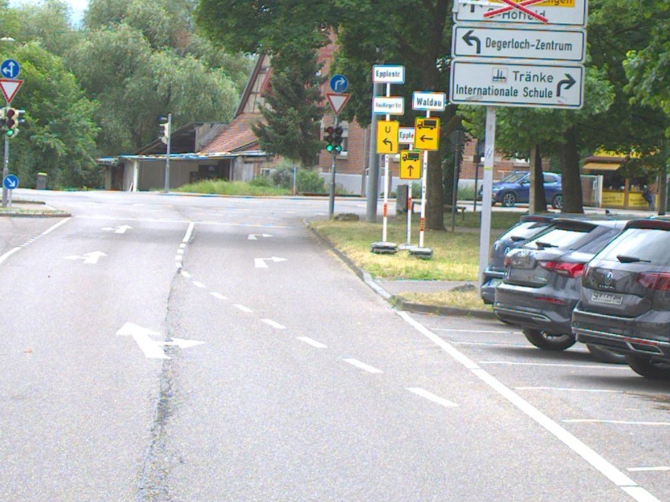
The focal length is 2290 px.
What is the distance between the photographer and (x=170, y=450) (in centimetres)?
1394

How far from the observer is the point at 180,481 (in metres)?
12.4

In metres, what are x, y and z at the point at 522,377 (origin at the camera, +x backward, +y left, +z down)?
(-19.05, -1.55, 1.04)

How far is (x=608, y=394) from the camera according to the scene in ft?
59.3

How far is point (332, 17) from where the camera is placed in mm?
55470

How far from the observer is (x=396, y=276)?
37.7m

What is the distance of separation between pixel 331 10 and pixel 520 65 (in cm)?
2610

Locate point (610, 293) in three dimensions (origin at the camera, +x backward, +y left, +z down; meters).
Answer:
(-19.23, -2.31, 0.35)

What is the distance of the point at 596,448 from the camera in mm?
13922

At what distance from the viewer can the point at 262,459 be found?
44.0 feet

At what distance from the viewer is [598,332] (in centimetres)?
1953

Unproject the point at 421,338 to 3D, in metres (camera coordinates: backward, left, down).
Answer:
(-23.68, -0.89, 0.90)

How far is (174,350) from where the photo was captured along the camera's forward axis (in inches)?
865

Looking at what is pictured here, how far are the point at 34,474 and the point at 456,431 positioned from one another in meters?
3.21

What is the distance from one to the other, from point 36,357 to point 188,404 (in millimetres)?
4637
